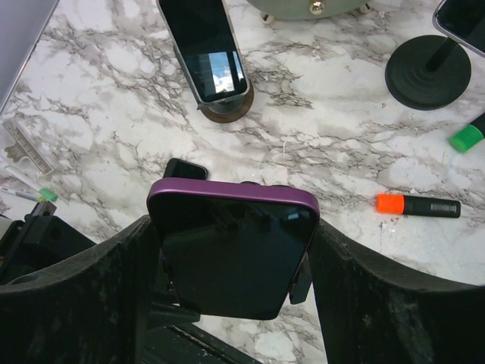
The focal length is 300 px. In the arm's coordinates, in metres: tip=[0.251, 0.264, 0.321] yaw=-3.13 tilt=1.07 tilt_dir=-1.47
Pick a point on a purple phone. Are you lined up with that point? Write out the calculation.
Purple phone: at (235, 239)
Spot straight below the gripper: (233, 223)
Error right in the image ≈ 0.003 m
Error up in the image ≈ -0.008 m
Image right, in the arm's axes = (cos(yaw), sin(yaw)) = (cos(-3.13), sin(-3.13)) = (-1.000, -0.012)
Image up, in the arm's axes = (-sin(yaw), cos(yaw)) = (0.012, -1.000)
Move = error right · image right + error up · image up = 0.003 · (-1.000, -0.012) + (-0.008) · (0.012, -1.000) = (-0.003, 0.008) m
New position = tip + move = (0.251, 0.264) + (-0.003, 0.008) = (0.248, 0.272) m
Distance to move = √((-0.003)² + 0.008²) = 0.009 m
Lined up (within 0.02 m)? 0.009 < 0.02, so yes
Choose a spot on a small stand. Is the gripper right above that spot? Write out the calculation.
Small stand: at (428, 71)
Spot straight below the gripper: (233, 223)
Error right in the image ≈ 0.223 m
Error up in the image ≈ 0.223 m
Image right, in the arm's axes = (cos(yaw), sin(yaw)) = (cos(-3.13), sin(-3.13)) = (-1.000, -0.012)
Image up, in the arm's axes = (-sin(yaw), cos(yaw)) = (0.012, -1.000)
Move = error right · image right + error up · image up = 0.223 · (-1.000, -0.012) + 0.223 · (0.012, -1.000) = (-0.220, -0.226) m
New position = tip + move = (0.251, 0.264) + (-0.220, -0.226) = (0.031, 0.038) m
Distance to move = √((-0.220)² + (-0.226)²) = 0.315 m
Lined up (within 0.02 m)? 0.315 ≥ 0.02, so no
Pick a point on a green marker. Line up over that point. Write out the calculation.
Green marker: at (472, 134)
Spot straight below the gripper: (233, 223)
Error right in the image ≈ 0.269 m
Error up in the image ≈ 0.128 m
Image right, in the arm's axes = (cos(yaw), sin(yaw)) = (cos(-3.13), sin(-3.13)) = (-1.000, -0.012)
Image up, in the arm's axes = (-sin(yaw), cos(yaw)) = (0.012, -1.000)
Move = error right · image right + error up · image up = 0.269 · (-1.000, -0.012) + 0.128 · (0.012, -1.000) = (-0.267, -0.131) m
New position = tip + move = (0.251, 0.264) + (-0.267, -0.131) = (-0.016, 0.133) m
Distance to move = √((-0.267)² + (-0.131)²) = 0.297 m
Lined up before the move (within 0.02 m)? 0.297 ≥ 0.02, so no
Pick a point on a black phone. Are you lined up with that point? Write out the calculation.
Black phone: at (179, 168)
Spot straight below the gripper: (233, 223)
Error right in the image ≈ -0.155 m
Error up in the image ≈ 0.109 m
Image right, in the arm's axes = (cos(yaw), sin(yaw)) = (cos(-3.13), sin(-3.13)) = (-1.000, -0.012)
Image up, in the arm's axes = (-sin(yaw), cos(yaw)) = (0.012, -1.000)
Move = error right · image right + error up · image up = -0.155 · (-1.000, -0.012) + 0.109 · (0.012, -1.000) = (0.156, -0.107) m
New position = tip + move = (0.251, 0.264) + (0.156, -0.107) = (0.407, 0.157) m
Distance to move = √(0.156² + (-0.107)²) = 0.189 m
Lined up (within 0.02 m)? 0.189 ≥ 0.02, so no
